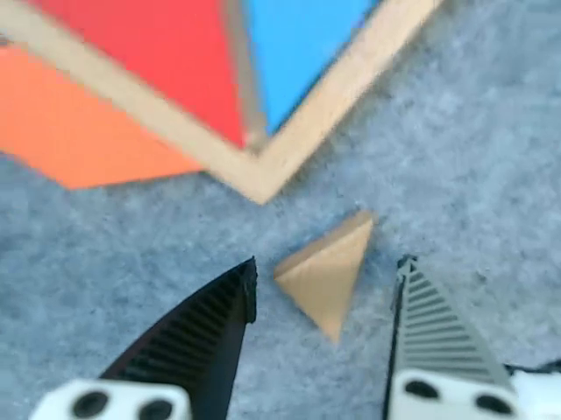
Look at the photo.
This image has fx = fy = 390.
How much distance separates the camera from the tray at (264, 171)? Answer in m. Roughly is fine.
0.10 m
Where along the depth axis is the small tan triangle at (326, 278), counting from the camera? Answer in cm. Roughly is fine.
12 cm
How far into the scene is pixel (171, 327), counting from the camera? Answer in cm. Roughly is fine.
9 cm
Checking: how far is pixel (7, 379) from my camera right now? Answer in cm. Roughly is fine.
14 cm
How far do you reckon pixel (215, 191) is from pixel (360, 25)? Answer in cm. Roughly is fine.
6 cm
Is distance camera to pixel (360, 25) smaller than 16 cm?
yep
